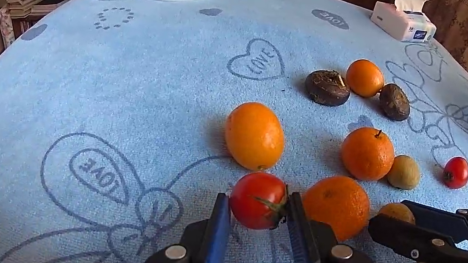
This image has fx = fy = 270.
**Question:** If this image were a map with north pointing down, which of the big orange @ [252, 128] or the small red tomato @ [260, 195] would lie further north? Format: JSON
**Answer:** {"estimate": "the small red tomato"}

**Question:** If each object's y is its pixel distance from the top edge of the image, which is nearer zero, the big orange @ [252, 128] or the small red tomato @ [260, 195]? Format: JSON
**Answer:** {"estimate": "the big orange"}

